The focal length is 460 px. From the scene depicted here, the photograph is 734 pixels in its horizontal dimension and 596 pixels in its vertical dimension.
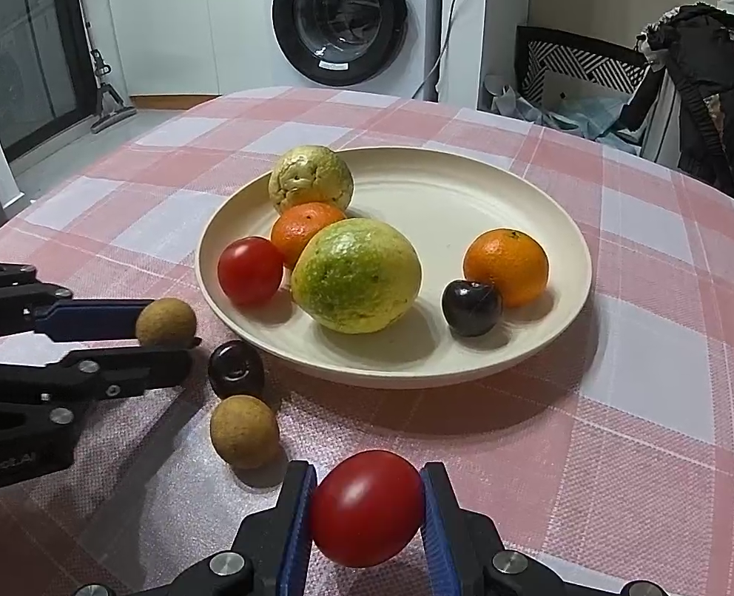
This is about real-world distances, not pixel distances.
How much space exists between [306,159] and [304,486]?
0.569ft

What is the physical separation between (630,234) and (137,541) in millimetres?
324

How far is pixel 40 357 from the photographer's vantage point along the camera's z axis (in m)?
0.194

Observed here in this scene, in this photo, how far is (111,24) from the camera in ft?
6.407

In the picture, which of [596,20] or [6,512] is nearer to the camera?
[6,512]

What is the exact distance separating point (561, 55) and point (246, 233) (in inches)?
67.89

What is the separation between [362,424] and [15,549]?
154 mm

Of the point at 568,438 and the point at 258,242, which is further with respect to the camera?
the point at 258,242

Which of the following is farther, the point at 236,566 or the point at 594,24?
the point at 594,24

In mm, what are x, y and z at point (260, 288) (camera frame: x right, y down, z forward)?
(-47, -5, 200)

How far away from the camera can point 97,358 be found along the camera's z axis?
0.133m

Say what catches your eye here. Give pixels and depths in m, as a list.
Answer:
- dark fruit (235, 368): 0.162 m
- cream plate (456, 189): 0.283 m
- brown round fruit (167, 322): 0.165 m
- red tomato (367, 509): 0.095 m

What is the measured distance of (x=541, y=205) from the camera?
9.66 inches

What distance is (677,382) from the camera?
0.176 meters

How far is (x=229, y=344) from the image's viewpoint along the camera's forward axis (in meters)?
0.167

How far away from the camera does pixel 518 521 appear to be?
13.3 centimetres

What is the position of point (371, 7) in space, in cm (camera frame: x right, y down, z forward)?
(1.6, -96.4, 126.5)

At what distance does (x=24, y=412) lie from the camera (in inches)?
3.85
